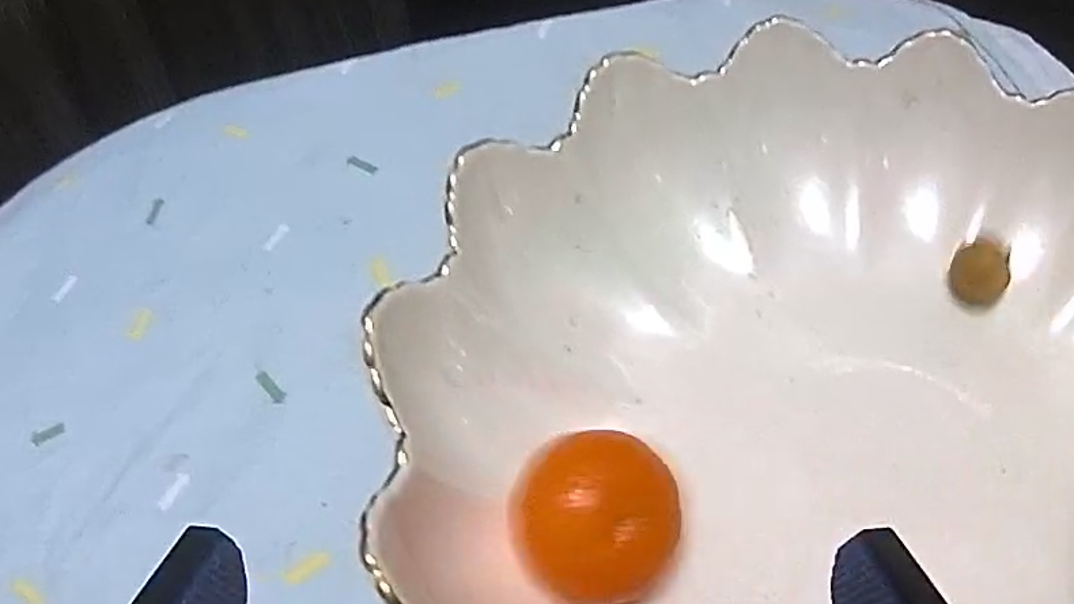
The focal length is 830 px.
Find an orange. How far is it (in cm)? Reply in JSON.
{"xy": [597, 513], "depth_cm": 19.1}
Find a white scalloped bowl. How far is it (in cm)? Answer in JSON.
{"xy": [718, 274], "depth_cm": 27.5}
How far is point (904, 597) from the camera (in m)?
0.088
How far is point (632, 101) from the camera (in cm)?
26.2
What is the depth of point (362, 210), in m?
0.322
